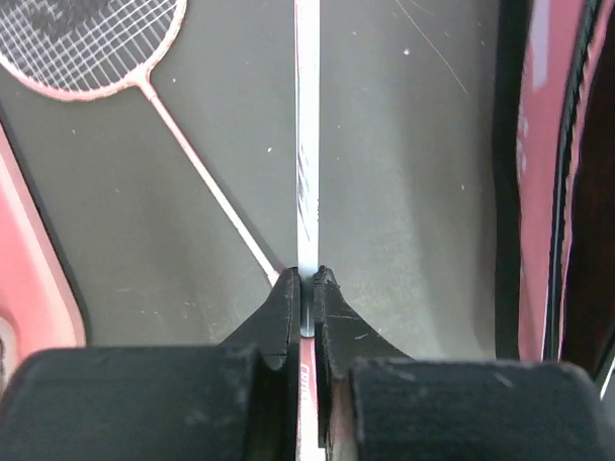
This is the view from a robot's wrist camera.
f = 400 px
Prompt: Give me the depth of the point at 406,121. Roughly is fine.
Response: approx. 13 inches

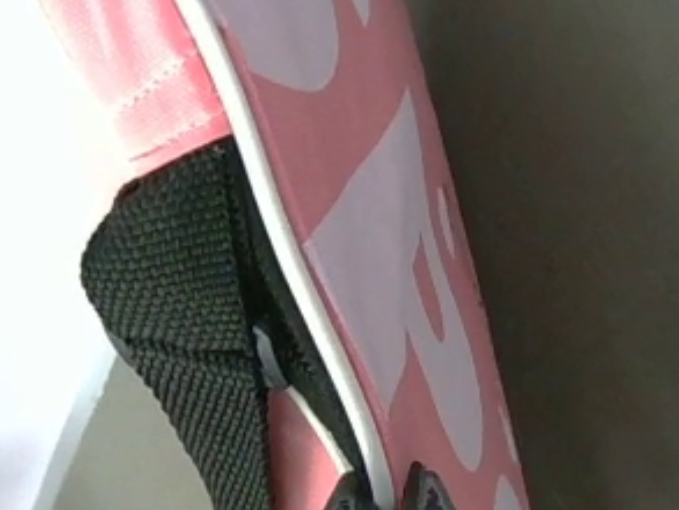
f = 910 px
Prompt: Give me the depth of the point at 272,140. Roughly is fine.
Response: approx. 5 inches

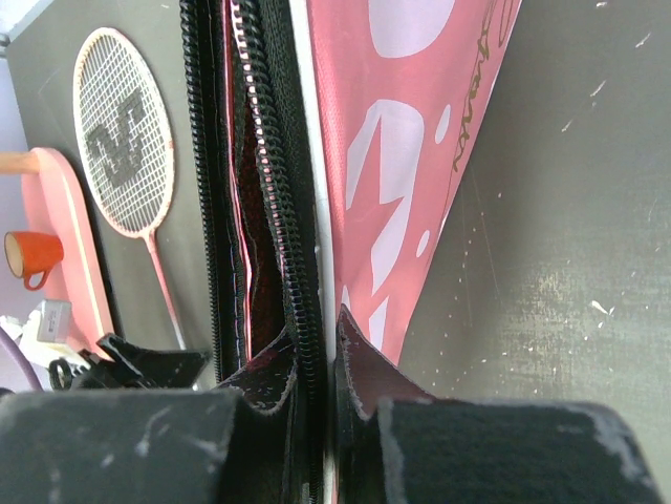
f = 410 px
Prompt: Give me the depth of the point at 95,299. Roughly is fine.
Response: approx. 22 inches

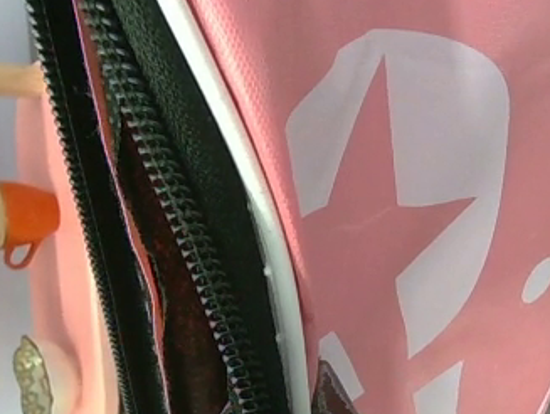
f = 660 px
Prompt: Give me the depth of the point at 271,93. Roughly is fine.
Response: approx. 4 inches

